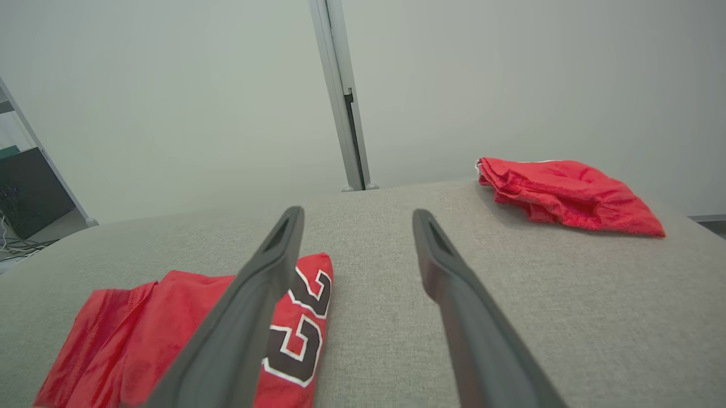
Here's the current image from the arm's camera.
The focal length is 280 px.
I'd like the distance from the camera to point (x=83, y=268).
That's 40.0 centimeters.
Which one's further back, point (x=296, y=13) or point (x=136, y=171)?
Point (x=136, y=171) is the farther one.
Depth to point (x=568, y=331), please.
About 20.0 centimeters.
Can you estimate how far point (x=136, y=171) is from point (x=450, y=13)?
Approximately 100.4 centimeters.
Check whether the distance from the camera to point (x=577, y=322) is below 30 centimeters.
Yes.
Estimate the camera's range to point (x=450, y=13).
I'd say 58.7 centimeters.
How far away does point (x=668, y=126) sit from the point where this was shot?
Its depth is about 62.4 centimeters.
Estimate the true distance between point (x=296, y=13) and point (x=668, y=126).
Just about 91.0 centimeters.
